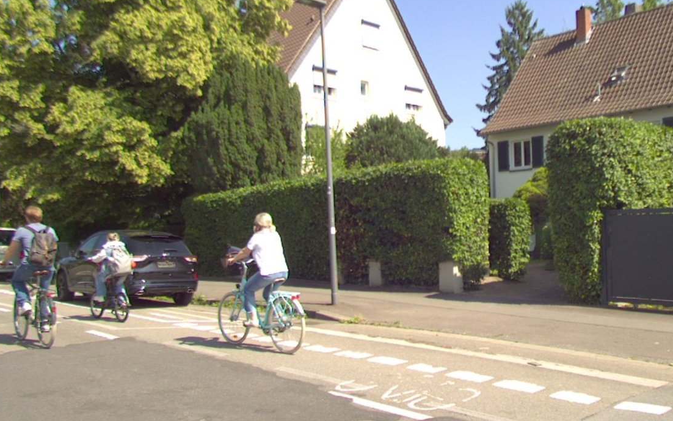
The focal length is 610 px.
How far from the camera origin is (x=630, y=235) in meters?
9.76

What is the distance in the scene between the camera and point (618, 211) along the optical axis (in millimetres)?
9892

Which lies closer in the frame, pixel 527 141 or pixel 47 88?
pixel 47 88

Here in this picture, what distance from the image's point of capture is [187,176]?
24155mm

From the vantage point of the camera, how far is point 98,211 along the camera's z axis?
24.6 metres

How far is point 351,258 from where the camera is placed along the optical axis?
1507 centimetres

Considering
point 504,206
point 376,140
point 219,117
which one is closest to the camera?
point 504,206

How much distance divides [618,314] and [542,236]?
31.0 ft

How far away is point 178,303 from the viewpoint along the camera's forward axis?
1440 centimetres

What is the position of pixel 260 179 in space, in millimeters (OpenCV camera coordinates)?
(-2418, -989, 20511)

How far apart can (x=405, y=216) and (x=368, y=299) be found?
2.12m

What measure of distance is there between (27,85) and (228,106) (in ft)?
22.4

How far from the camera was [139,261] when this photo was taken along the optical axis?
10.9 meters

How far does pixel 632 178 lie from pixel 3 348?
32.2 feet

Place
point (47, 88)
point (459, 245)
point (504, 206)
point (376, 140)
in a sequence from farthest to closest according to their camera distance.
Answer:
point (376, 140)
point (47, 88)
point (504, 206)
point (459, 245)

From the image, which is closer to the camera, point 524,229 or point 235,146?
point 524,229

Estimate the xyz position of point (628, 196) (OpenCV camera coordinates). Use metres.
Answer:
(5.08, -0.24, 10.03)

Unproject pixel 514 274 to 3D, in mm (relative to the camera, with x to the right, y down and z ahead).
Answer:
(4390, 1525, 14563)

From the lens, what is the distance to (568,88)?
26.1 m

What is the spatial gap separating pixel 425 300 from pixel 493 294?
1410 millimetres

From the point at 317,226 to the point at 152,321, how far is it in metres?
5.85

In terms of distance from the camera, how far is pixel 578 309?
9.50m

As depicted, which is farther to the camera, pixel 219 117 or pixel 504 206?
pixel 219 117
